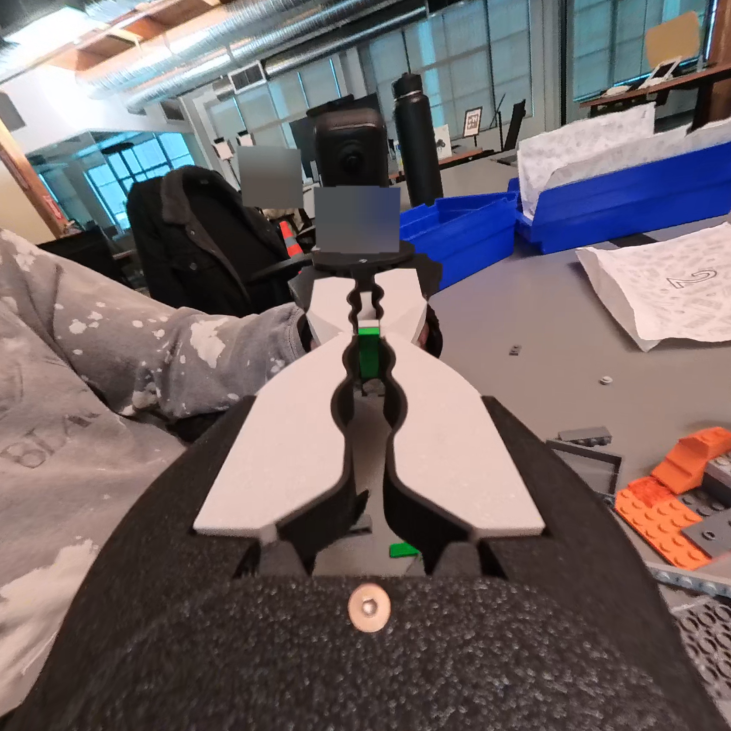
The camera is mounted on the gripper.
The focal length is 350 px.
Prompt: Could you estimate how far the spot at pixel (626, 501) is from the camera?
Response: It's roughly 0.208 metres from the lens.

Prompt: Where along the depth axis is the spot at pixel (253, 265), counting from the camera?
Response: The spot at pixel (253, 265) sits about 1.220 metres away.

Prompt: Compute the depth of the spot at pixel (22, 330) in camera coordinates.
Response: Approximately 0.321 metres.

